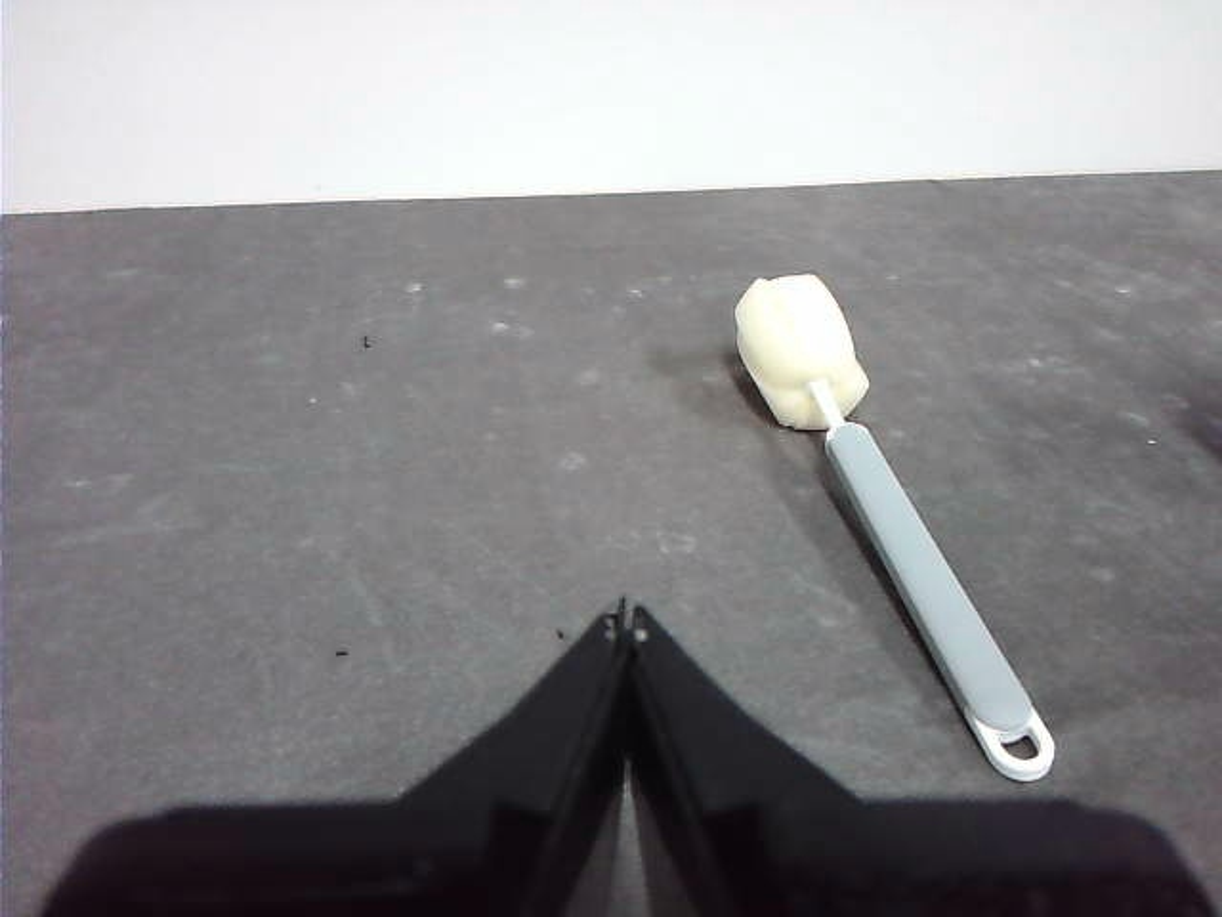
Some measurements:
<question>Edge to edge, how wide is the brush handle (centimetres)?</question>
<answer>1.9 cm</answer>
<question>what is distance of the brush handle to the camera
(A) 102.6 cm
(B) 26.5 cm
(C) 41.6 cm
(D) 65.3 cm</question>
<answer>(B)</answer>
